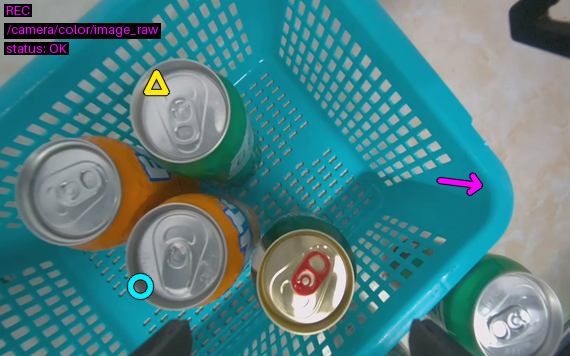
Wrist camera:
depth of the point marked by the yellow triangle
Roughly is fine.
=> 136 millimeters.
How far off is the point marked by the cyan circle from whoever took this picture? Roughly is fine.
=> 127 millimeters.
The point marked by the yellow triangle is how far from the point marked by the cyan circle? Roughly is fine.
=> 103 millimeters.
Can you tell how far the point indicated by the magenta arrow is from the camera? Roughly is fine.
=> 145 millimeters.
